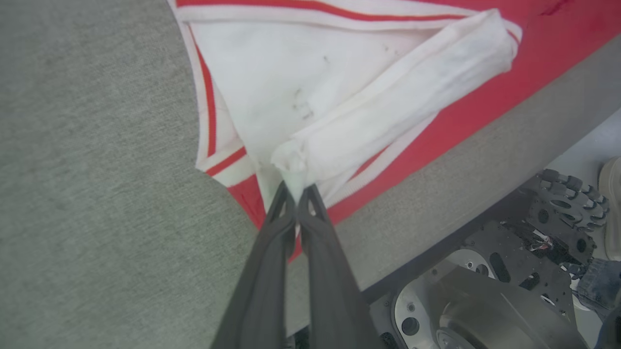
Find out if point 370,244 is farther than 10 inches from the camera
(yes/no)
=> No
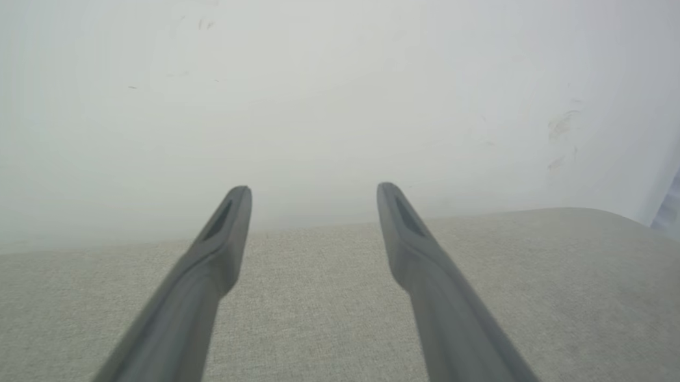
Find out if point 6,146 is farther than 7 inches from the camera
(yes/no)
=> Yes
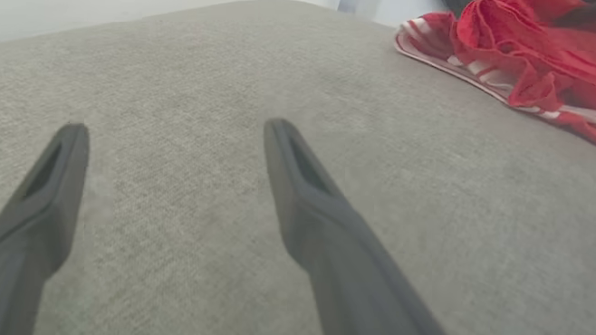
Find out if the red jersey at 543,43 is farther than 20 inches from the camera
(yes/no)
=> No
